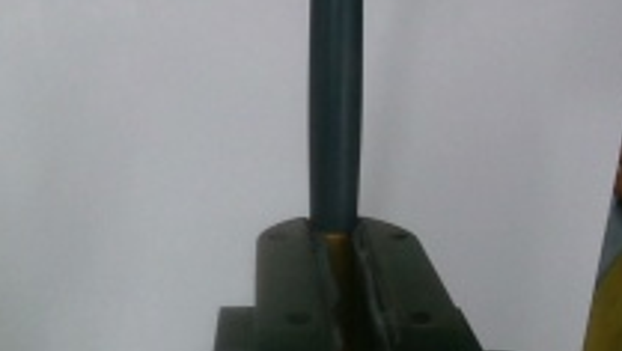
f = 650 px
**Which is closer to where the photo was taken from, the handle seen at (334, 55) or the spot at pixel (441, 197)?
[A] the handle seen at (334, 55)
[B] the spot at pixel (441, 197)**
A

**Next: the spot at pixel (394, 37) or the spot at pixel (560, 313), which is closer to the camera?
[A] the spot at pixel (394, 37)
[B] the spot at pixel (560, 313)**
B

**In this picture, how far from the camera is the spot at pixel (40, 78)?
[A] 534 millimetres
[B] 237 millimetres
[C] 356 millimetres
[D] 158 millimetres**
B

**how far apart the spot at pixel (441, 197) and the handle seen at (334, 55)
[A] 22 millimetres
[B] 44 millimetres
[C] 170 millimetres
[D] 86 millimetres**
C

